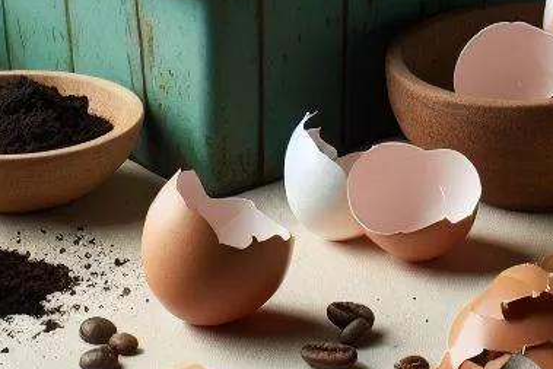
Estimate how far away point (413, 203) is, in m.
1.149
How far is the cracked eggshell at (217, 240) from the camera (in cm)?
110.0
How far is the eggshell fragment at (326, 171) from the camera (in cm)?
115.9
